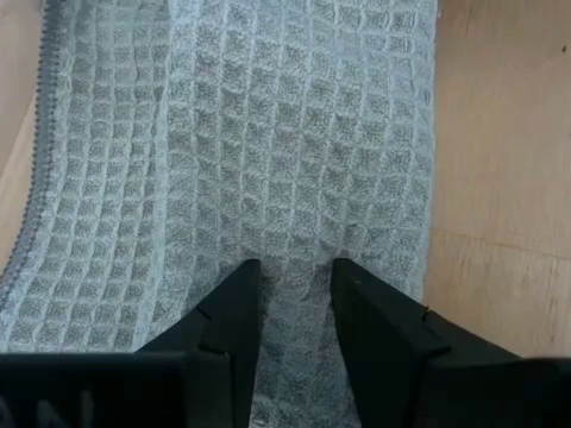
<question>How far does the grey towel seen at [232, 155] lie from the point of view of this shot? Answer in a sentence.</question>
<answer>The depth at the grey towel seen at [232, 155] is 10.3 cm.</answer>
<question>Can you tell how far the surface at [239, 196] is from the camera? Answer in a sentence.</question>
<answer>The camera is separated from the surface at [239, 196] by 10.3 cm.</answer>
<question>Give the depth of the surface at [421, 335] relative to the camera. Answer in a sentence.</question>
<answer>The depth at the surface at [421, 335] is 6.6 cm.</answer>
